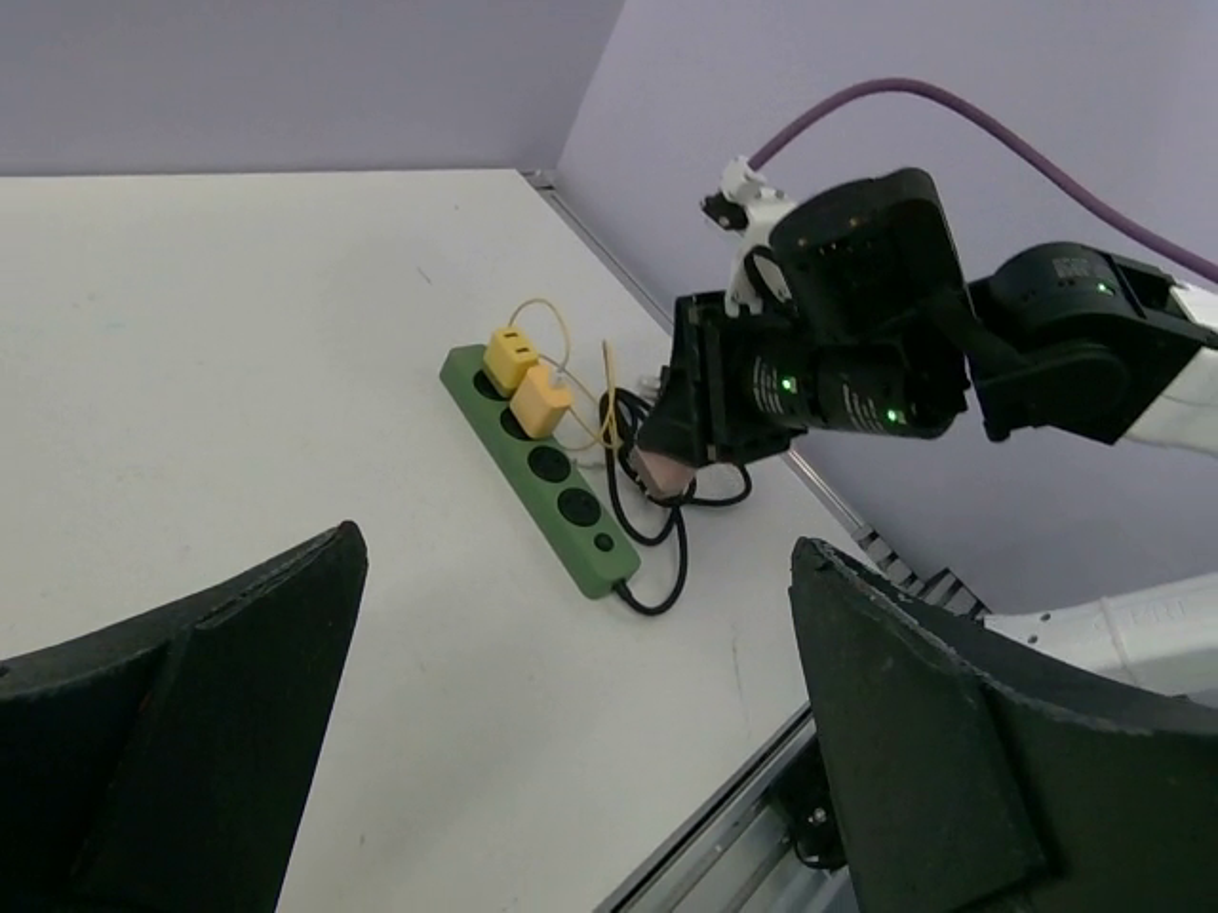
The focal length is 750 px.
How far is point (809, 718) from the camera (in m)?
0.600
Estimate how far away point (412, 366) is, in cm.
65.3
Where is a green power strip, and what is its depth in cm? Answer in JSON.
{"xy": [585, 537], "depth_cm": 57.7}
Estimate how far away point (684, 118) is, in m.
0.854
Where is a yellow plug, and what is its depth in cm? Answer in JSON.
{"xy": [539, 404], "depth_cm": 59.3}
